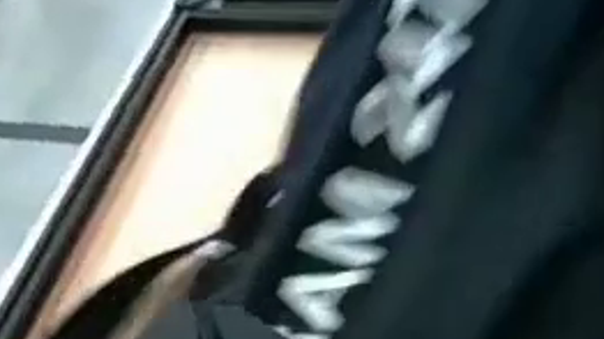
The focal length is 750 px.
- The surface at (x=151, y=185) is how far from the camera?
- Somewhere near 590 mm.
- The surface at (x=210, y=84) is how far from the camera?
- Somewhere near 685 mm.
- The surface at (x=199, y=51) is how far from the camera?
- Somewhere near 724 mm.
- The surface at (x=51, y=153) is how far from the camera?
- Somewhere near 2077 mm.
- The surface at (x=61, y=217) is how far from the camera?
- Somewhere near 558 mm.
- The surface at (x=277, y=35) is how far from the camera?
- Somewhere near 732 mm.
